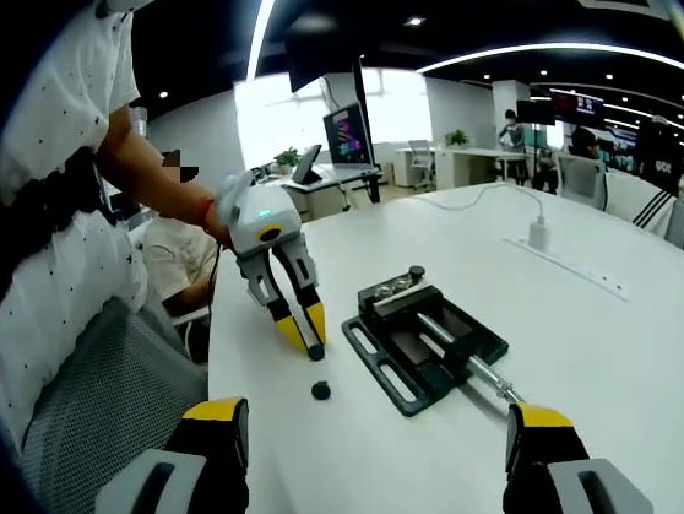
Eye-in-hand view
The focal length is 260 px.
<question>Compare the depth of the dark metal vise at <425, 339> and the point at <427, 164>; which is closer to the camera?</question>
<answer>The dark metal vise at <425, 339>.</answer>
<question>Camera-wise, the point at <514, 215> or the point at <461, 415>, which is closer?</question>
<answer>The point at <461, 415>.</answer>
<question>What distance separates the point at <330, 306> from the camera?</question>
<answer>36.2 centimeters.</answer>
<question>Compute the depth difference, the point at <463, 155> minus the point at <330, 434>.</question>
<answer>299.5 centimeters.</answer>
<question>How far away does the point at <471, 291> sit from the point where this was shot?</question>
<answer>33.0 centimeters.</answer>
